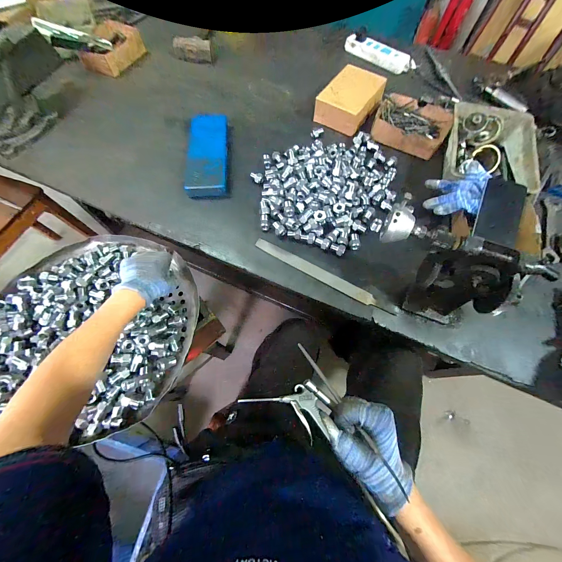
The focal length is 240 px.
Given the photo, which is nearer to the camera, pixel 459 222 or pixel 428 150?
pixel 459 222

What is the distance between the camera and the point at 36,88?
61.3 centimetres

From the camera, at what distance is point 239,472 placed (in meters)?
0.424

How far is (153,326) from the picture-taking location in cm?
45.9

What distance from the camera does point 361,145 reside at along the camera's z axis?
2.018 feet

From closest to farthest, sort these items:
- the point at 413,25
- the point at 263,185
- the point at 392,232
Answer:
the point at 392,232 < the point at 263,185 < the point at 413,25

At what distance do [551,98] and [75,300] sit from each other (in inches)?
53.82

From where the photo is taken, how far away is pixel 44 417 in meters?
0.255

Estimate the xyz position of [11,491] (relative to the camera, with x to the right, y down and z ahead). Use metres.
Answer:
(-0.212, 0.165, 0.192)

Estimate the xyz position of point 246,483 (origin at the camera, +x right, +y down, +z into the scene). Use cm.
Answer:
(-5.9, 34.3, 41.5)

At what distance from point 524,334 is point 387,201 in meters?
0.358

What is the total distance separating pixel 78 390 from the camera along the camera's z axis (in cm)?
29.3

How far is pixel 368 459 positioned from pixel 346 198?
446mm

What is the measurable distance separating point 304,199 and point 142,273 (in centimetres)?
34.4

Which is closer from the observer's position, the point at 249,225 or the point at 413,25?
the point at 249,225

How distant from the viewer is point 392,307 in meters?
0.462

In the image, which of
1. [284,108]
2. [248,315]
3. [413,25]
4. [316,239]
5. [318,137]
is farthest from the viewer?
[413,25]

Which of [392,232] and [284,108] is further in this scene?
[284,108]

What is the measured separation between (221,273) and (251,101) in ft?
1.946

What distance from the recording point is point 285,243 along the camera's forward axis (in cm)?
51.4

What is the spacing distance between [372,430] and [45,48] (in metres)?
1.067

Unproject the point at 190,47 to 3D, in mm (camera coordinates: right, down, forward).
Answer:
(-279, -722, 755)

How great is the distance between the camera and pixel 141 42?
2.483ft
